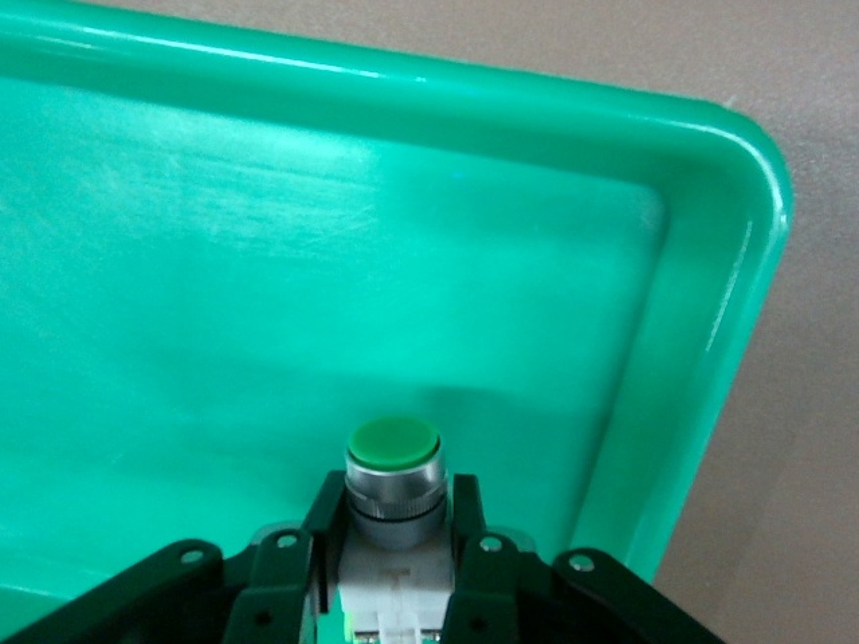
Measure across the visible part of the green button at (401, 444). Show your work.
Physical span ~ 2.4 cm
Opposite edges: (349, 444), (438, 444)
Span in pixels = 438 - 349 = 89 px
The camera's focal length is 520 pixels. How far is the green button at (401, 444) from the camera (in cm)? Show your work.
Depth = focal length * physical span / span in pixels = 520 * 2.4 / 89 = 14.0 cm
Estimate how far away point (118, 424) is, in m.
0.194
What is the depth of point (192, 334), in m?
0.179
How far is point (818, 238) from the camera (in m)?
0.153
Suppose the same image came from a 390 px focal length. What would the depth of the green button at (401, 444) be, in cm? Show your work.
Depth = focal length * physical span / span in pixels = 390 * 2.4 / 89 = 10.5 cm
